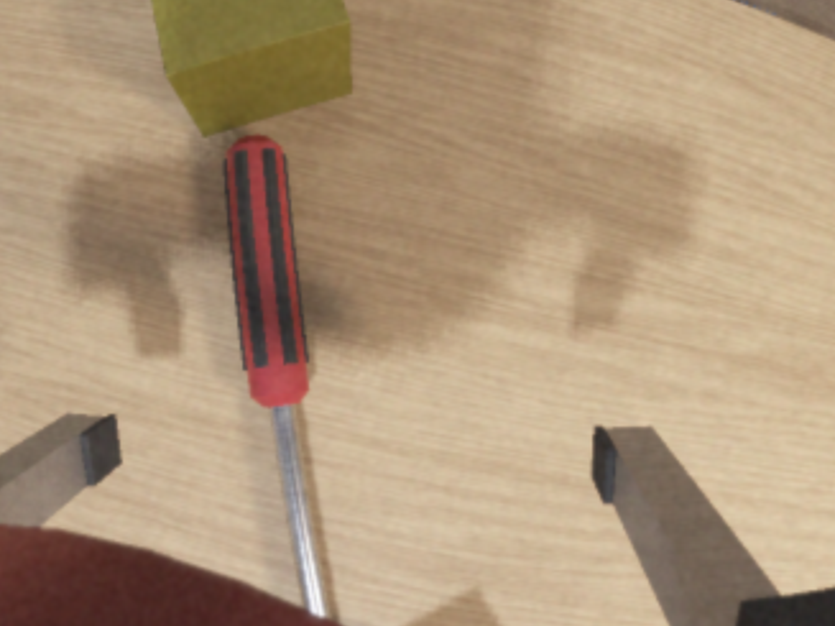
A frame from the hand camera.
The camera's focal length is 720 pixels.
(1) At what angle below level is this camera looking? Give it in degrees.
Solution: 83°
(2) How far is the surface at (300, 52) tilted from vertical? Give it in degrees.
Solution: 0°
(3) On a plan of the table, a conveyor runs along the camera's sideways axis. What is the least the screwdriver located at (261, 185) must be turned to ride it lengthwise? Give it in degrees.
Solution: 82°
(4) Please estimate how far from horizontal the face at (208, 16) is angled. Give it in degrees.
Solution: 0°
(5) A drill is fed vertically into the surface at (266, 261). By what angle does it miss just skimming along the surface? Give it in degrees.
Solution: 81°
